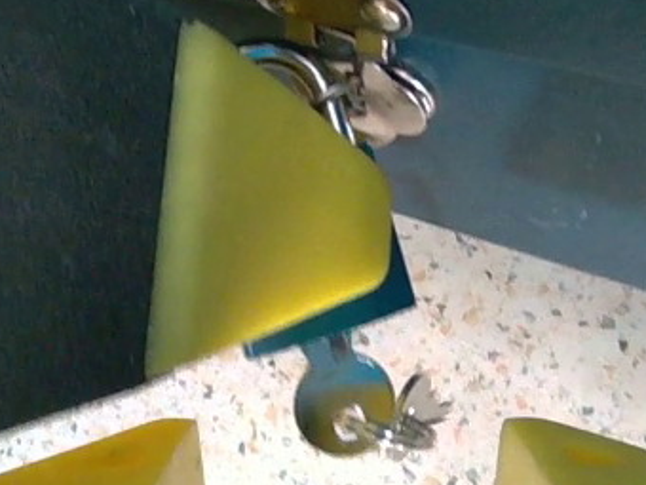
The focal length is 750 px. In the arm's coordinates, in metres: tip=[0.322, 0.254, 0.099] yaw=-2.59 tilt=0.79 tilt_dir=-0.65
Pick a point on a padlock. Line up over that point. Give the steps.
Padlock: at (369, 297)
Where the gripper would land: (476, 419)
Offset right in the image ≈ 0.003 m
Offset up in the image ≈ 0.020 m
Image right, in the arm's axes = (cos(yaw), sin(yaw)) = (cos(-2.59), sin(-2.59)) = (-0.852, -0.524)
Image up, in the arm's axes = (-sin(yaw), cos(yaw)) = (0.524, -0.852)
Move = offset right × image right + offset up × image up = 0.003 × (-0.852, -0.524) + 0.020 × (0.524, -0.852) = (0.008, -0.019) m
Target = tip + move = (0.322, 0.254) + (0.008, -0.019) = (0.330, 0.235) m
Length of the move = √(0.008² + (-0.019)²) = 0.021 m
Lined up to begin with (within 0.02 m)? 0.021 ≥ 0.02, so no
